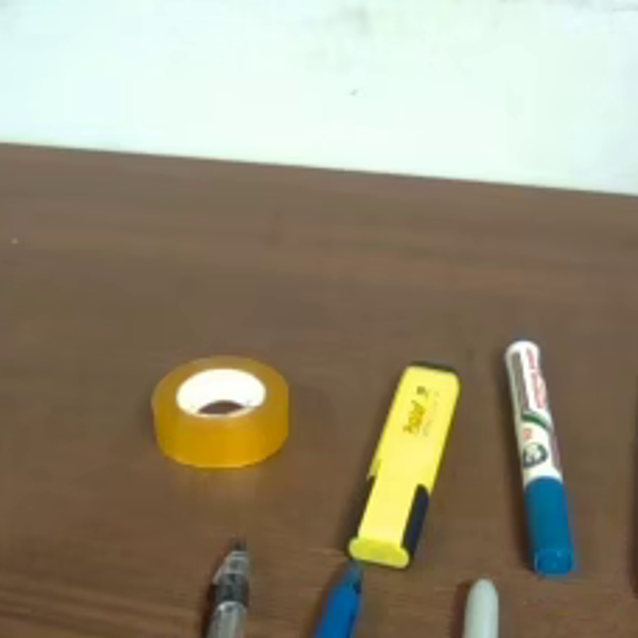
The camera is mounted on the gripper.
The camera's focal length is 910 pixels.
If the robot turned its wrist camera as little as possible so that the yellow tape roll ended up dead centre, would it turn left or right?
Options: left | right
left
To move the yellow tape roll to the centre of the picture, should it be slid right or left?
Options: right | left
right
